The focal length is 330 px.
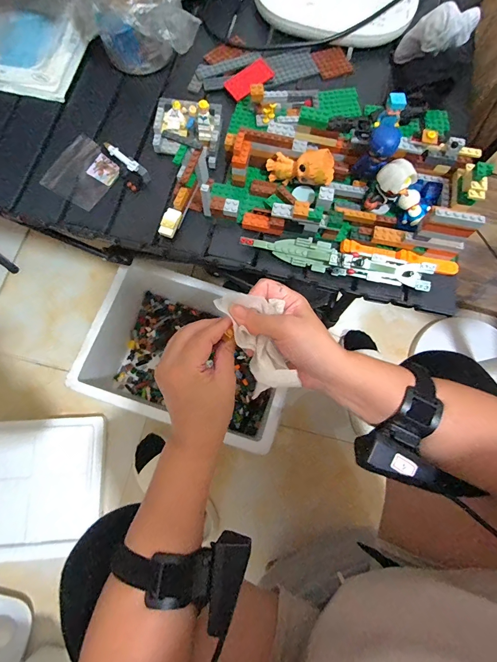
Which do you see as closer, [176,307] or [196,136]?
[196,136]

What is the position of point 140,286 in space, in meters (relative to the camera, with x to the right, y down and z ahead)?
(-0.267, -0.110, 0.806)

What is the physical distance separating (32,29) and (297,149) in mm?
415

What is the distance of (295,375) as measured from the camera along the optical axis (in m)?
0.303

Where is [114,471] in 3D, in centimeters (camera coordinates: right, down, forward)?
(-31.4, 33.1, 77.0)

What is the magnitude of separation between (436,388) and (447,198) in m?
0.227

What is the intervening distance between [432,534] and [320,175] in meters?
0.458

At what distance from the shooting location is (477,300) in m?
0.810

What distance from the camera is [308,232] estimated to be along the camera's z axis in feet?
1.294

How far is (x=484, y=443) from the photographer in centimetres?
29.1

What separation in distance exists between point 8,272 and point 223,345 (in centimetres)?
83.6

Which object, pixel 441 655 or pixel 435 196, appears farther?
pixel 435 196

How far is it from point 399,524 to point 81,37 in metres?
0.806

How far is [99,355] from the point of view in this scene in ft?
2.215

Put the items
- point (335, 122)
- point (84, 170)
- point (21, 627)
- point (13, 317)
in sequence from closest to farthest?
point (335, 122) → point (84, 170) → point (21, 627) → point (13, 317)

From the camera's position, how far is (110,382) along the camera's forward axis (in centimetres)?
78.8

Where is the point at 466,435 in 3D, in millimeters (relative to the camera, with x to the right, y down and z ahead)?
(196, 94, 295)

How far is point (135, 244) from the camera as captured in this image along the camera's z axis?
0.393 metres

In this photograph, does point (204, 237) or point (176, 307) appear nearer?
point (204, 237)

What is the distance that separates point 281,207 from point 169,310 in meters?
0.523

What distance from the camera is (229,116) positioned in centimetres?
44.2

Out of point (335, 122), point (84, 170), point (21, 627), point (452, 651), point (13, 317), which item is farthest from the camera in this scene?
point (13, 317)

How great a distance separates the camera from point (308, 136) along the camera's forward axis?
1.240 feet
